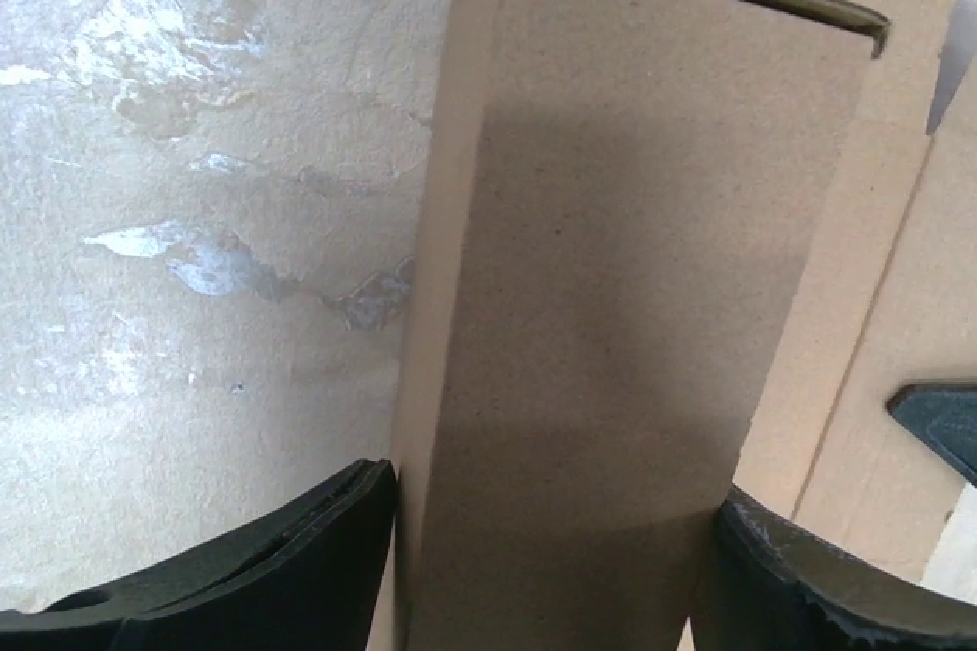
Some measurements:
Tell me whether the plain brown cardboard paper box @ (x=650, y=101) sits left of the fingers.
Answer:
nope
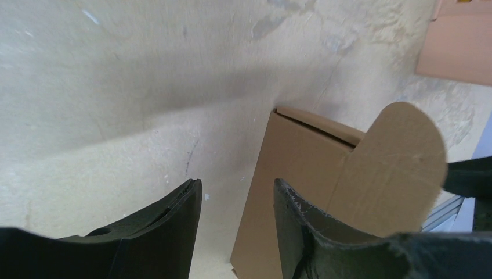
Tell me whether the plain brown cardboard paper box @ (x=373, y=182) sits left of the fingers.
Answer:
nope
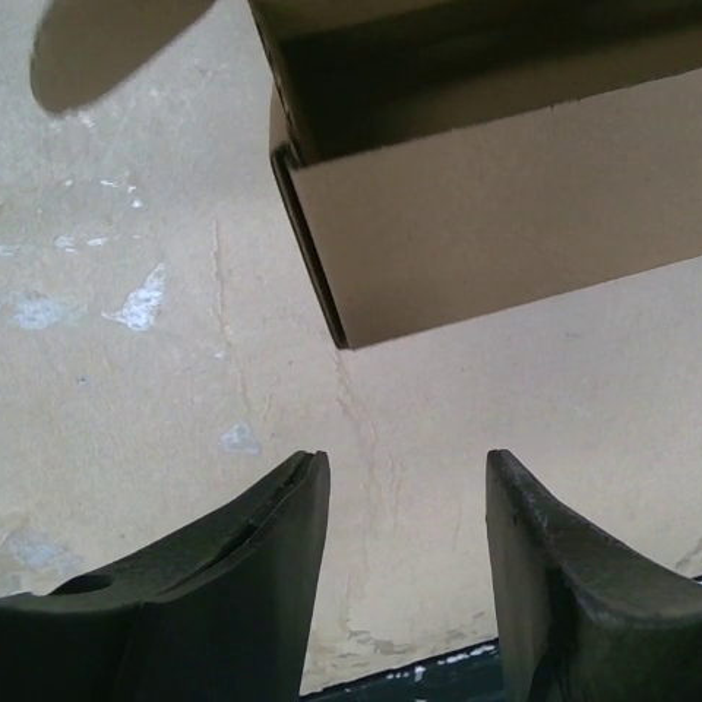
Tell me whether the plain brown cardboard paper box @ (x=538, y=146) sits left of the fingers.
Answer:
nope
